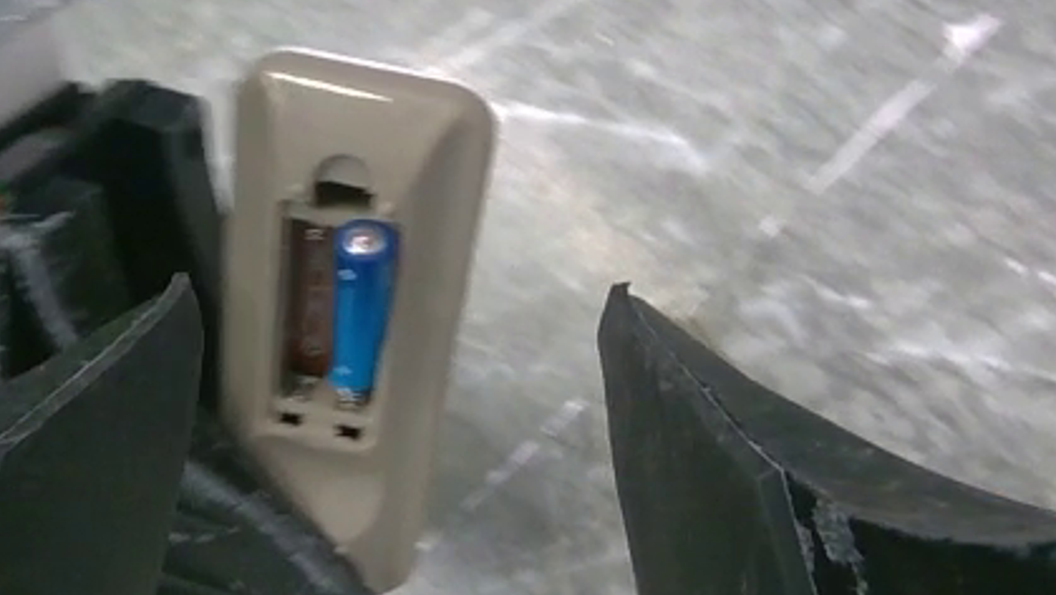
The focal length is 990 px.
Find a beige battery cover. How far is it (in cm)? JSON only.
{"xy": [344, 142], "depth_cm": 17.7}
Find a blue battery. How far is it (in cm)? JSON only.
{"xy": [366, 243], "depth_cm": 18.0}
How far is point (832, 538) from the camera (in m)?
0.064
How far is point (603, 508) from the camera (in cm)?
36.0
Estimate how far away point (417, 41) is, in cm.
42.9
